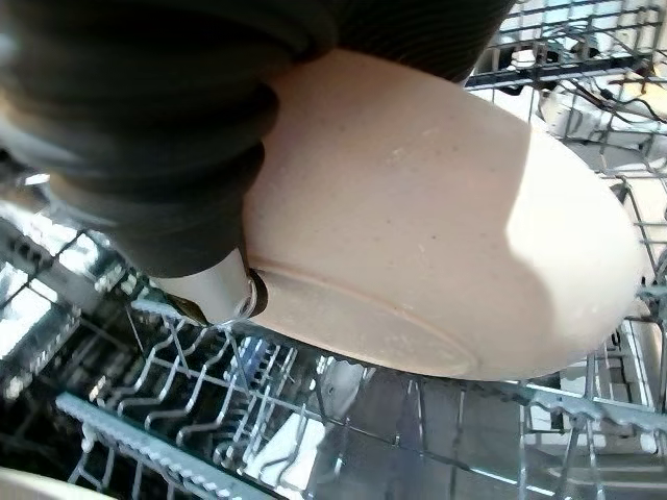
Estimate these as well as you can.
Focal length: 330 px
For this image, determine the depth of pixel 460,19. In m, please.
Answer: 0.078 m
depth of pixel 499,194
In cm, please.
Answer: 8.7 cm
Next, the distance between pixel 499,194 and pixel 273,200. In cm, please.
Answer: 7.2 cm
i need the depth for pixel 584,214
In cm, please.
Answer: 9.1 cm
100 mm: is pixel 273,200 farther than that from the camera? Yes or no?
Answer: Yes
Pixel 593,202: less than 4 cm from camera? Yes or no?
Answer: No
